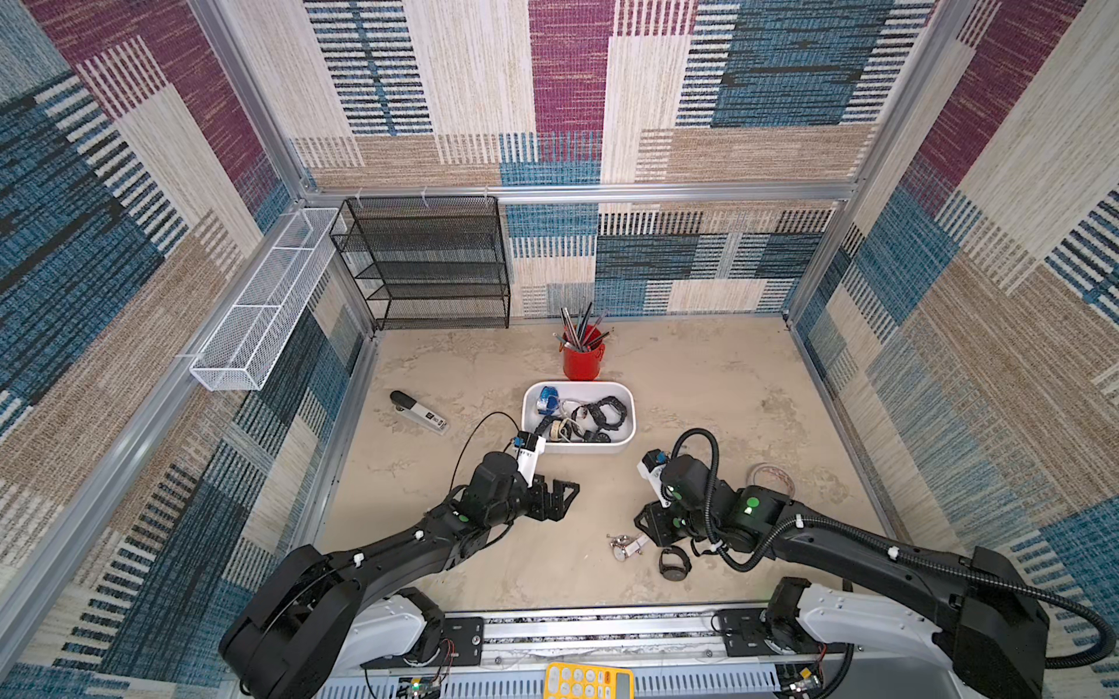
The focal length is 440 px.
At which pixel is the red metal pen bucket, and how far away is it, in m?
(583, 345), 1.068 m
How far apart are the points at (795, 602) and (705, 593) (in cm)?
18.4
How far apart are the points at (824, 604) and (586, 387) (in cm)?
57.5
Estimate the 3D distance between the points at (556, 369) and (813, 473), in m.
0.624
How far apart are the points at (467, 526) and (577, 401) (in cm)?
45.1
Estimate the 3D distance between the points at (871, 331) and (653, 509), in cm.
65.0
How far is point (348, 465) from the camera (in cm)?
97.3
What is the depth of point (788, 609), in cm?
65.1
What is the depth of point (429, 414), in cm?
99.5
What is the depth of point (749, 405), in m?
1.056
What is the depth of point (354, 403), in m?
1.096
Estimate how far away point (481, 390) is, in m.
1.083
